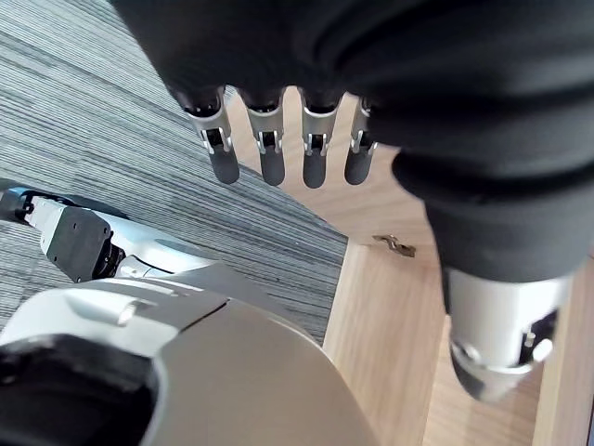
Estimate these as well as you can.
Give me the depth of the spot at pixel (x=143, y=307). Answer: 8.1 centimeters
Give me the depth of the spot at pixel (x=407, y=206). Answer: 43.9 centimeters
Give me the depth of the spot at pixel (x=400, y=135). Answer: 5.1 centimeters
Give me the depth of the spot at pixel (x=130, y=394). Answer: 6.4 centimeters
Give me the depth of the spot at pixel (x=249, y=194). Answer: 62.7 centimeters
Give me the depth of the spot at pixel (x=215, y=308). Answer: 9.4 centimeters
